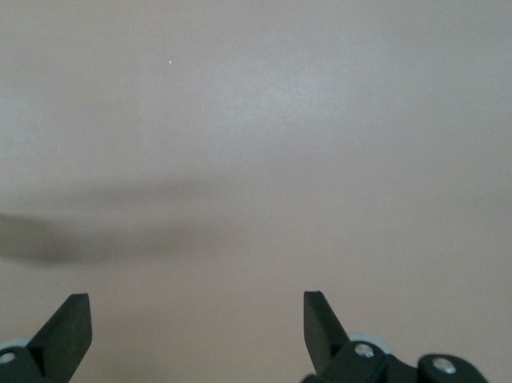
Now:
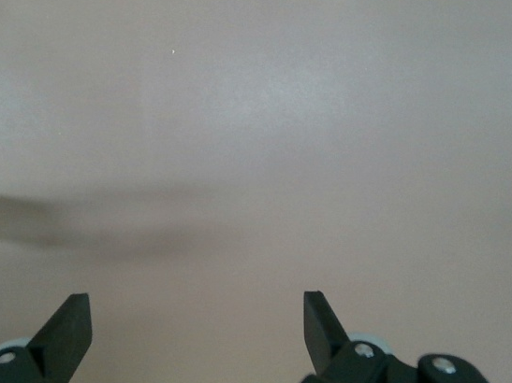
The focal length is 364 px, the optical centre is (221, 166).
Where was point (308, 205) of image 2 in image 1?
[313, 213]
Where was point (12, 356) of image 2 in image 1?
on the gripper
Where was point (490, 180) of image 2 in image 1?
[499, 181]
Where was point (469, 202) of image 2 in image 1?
[477, 203]
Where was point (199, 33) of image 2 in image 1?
[196, 42]
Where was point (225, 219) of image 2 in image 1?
[229, 231]
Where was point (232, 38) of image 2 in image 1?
[230, 46]
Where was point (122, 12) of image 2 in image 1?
[116, 24]
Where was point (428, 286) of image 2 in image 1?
[438, 290]
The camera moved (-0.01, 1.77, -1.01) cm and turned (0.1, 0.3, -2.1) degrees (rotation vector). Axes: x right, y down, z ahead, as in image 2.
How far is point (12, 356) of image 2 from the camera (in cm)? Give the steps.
Match in image 1: it moves with the camera, so can't triangulate
Depth by eye ≈ 10.4 cm
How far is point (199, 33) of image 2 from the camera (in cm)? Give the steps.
Match in image 1: (196, 42)
Lens distortion: small
Corrected for the turn = (196, 42) rotated by (-0.1, -0.3, 2.1) degrees = (199, 42)
Shift in y = 42 − 33 = 9 px, too small to triangulate
Depth by eye ≈ 58.0 cm
